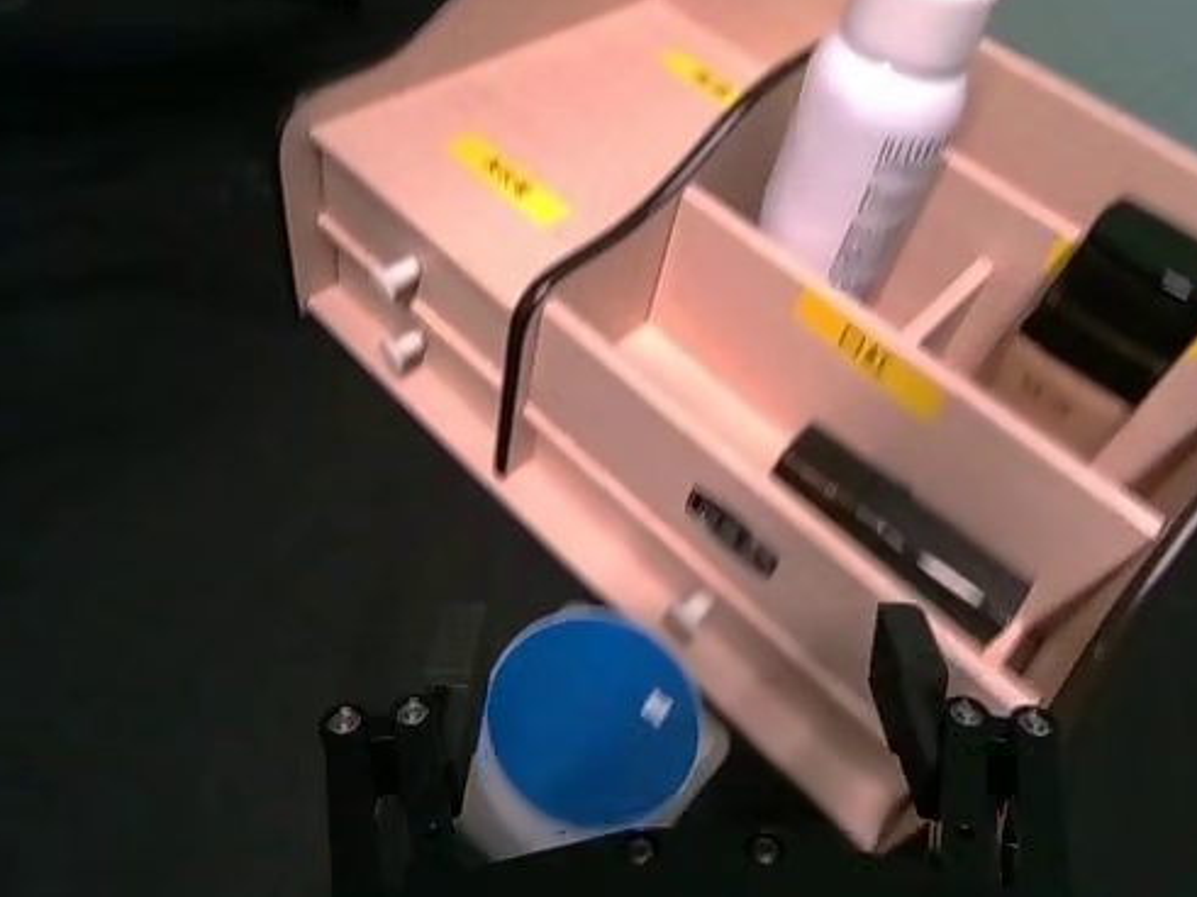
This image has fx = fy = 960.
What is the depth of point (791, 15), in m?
0.369
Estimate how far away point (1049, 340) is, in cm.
26.4
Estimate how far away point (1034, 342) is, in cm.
26.8
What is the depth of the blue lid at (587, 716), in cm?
22.4
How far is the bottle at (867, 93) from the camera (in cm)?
25.7
